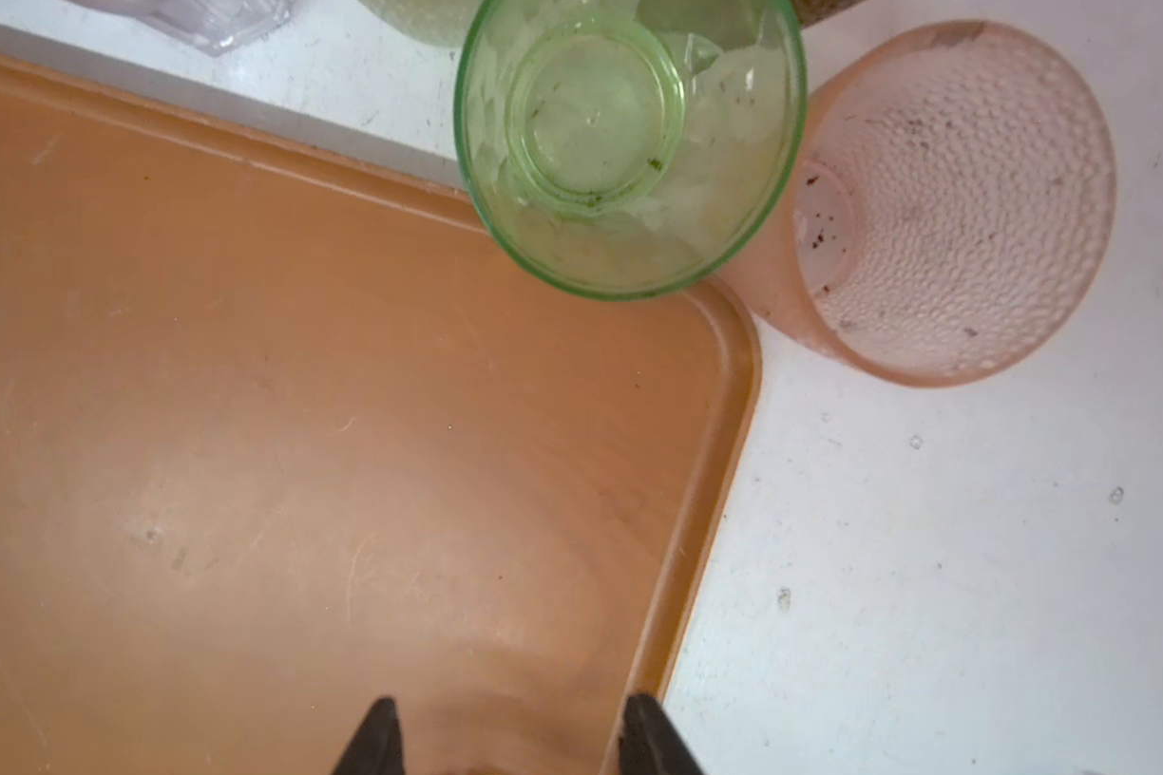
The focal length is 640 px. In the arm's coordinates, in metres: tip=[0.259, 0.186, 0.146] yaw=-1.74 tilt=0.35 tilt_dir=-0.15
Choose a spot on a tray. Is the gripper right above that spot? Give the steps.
Tray: at (130, 447)
Where the gripper would land: (498, 474)
Error right in the picture ~ -0.127 m
Error up in the picture ~ 0.010 m
Picture right, in the arm's axes = (cos(yaw), sin(yaw)) = (cos(-1.74), sin(-1.74)) = (-0.168, -0.986)
Picture up, in the arm's axes = (-sin(yaw), cos(yaw)) = (0.986, -0.168)
Move = error right * picture right + error up * picture up = -0.127 * (-0.168, -0.986) + 0.010 * (0.986, -0.168) = (0.031, 0.124) m
New position = tip + move = (0.259, 0.186) + (0.031, 0.124) = (0.290, 0.310) m
Distance to move = sqrt(0.031**2 + 0.124**2) = 0.128 m
Lined up (within 0.02 m)? 0.128 >= 0.02, so no
